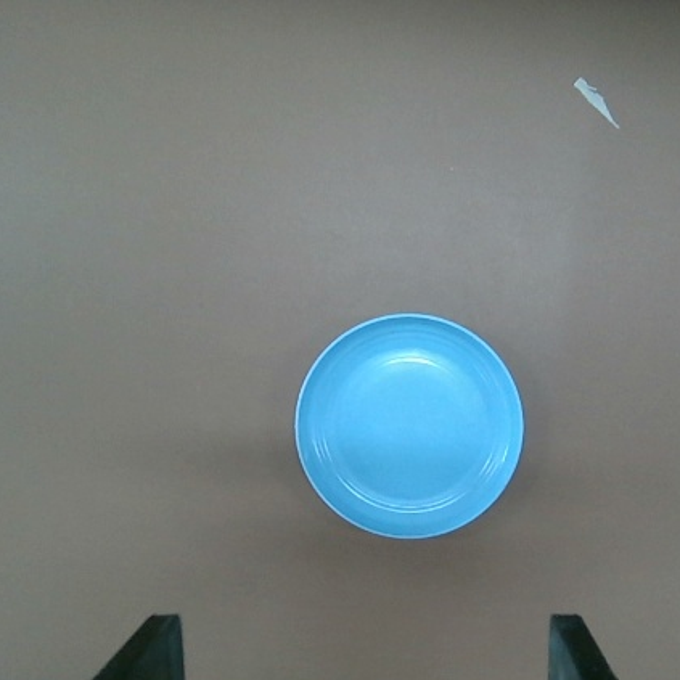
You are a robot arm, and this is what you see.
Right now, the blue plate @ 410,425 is 396mm from the gripper tips.
